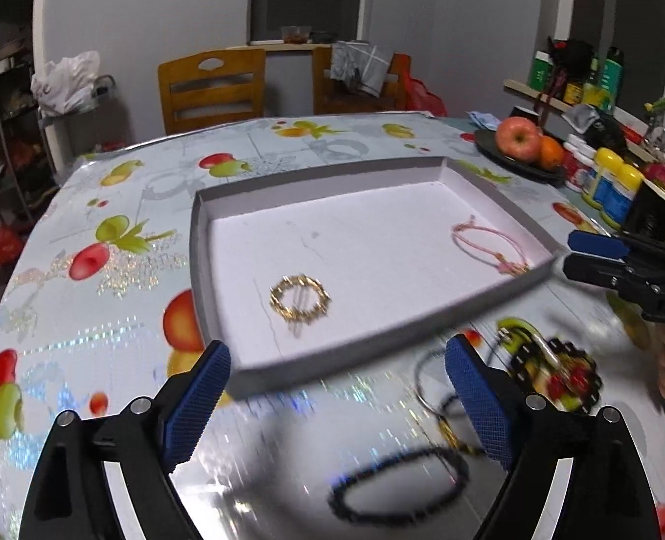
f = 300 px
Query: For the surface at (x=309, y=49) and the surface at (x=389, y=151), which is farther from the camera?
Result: The surface at (x=309, y=49).
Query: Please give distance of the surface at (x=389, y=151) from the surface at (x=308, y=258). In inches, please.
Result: 11.1 inches.
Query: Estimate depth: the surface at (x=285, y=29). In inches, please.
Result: 37.6 inches.
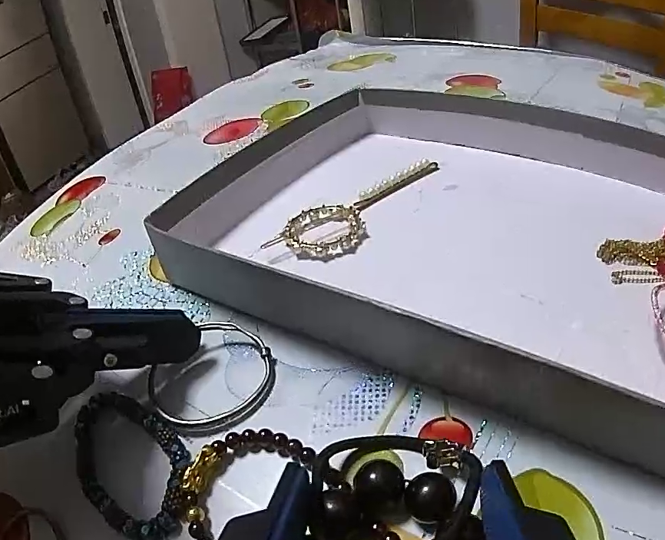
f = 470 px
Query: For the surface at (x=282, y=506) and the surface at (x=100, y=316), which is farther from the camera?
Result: The surface at (x=100, y=316).
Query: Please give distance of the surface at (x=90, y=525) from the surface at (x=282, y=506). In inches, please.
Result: 3.9 inches.
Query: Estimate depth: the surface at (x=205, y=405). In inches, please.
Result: 6.7 inches.
